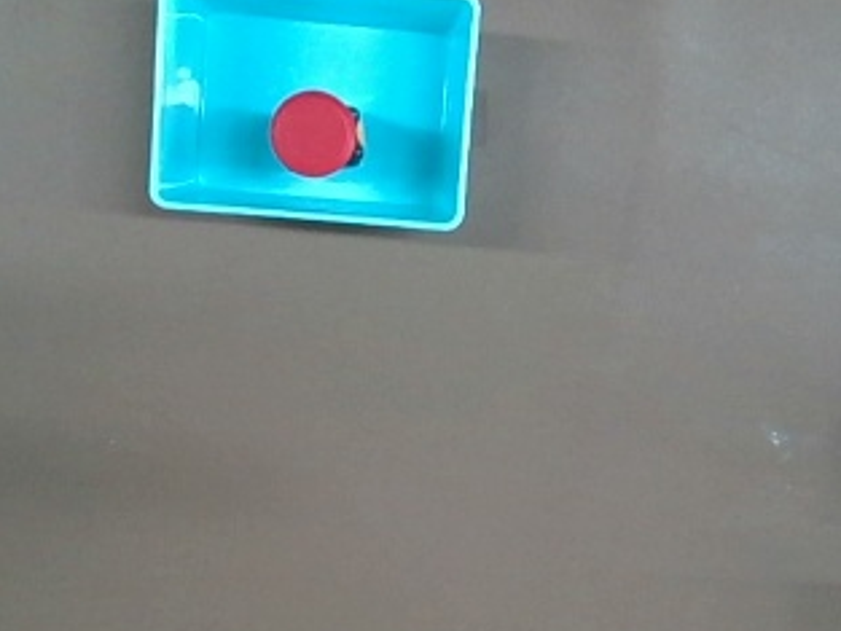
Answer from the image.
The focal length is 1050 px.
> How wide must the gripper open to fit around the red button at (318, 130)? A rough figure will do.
Around 4 centimeters
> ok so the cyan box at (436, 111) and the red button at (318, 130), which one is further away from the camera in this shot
The cyan box
